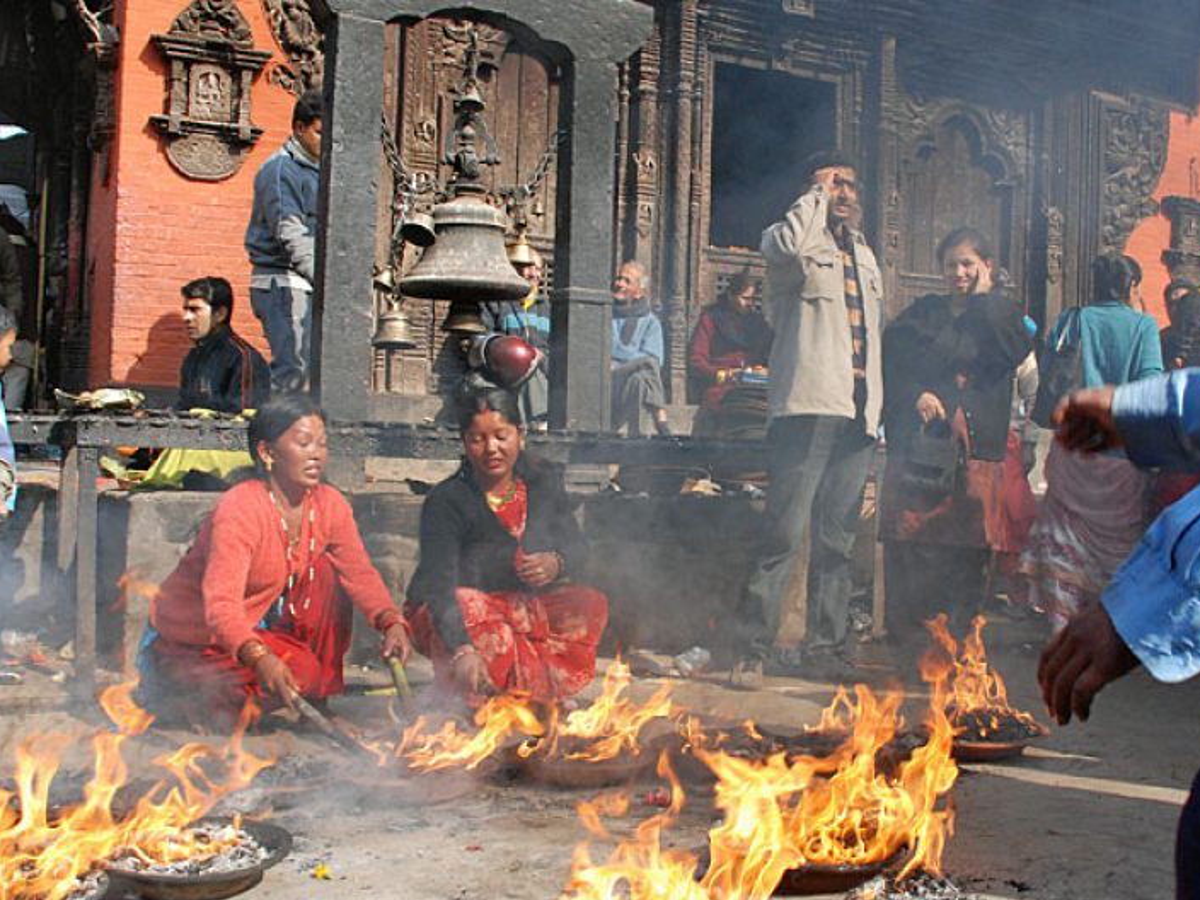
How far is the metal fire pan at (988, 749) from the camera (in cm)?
464.5
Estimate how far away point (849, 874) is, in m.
3.141
